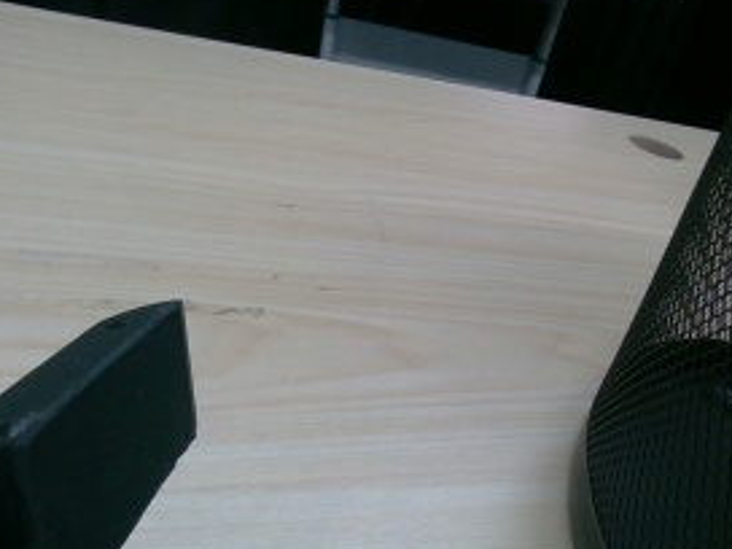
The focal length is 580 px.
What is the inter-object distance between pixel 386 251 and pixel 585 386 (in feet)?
0.341

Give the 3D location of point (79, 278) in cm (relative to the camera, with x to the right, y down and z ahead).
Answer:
(-10.0, 0.1, 21.3)

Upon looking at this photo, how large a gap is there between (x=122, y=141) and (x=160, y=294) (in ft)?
0.415

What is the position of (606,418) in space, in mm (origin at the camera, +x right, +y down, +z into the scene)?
(72, 43, 167)

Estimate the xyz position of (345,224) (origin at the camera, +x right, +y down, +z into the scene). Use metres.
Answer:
(-0.009, -0.023, 0.278)

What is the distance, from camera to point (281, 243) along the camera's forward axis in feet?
0.836

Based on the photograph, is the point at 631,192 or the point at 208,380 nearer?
the point at 208,380

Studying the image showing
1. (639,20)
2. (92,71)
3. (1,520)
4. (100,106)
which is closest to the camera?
(1,520)

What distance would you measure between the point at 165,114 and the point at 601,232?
25.8 centimetres

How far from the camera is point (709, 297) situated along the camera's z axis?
130 millimetres

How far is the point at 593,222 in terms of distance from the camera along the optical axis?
33.5cm

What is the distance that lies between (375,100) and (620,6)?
2073 millimetres

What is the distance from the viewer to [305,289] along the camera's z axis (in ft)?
0.761

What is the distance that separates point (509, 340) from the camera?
22.9 centimetres

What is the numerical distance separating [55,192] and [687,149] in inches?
19.62

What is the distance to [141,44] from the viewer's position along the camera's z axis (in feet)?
1.419

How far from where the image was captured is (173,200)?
26.7 centimetres

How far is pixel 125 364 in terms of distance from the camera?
0.074m

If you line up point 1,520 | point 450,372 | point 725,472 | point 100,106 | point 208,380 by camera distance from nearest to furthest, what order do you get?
point 1,520, point 725,472, point 208,380, point 450,372, point 100,106

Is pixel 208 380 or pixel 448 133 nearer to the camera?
pixel 208 380

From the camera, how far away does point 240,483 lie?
15.8 cm

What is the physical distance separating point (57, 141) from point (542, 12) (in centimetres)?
216.2

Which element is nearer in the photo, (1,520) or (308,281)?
(1,520)
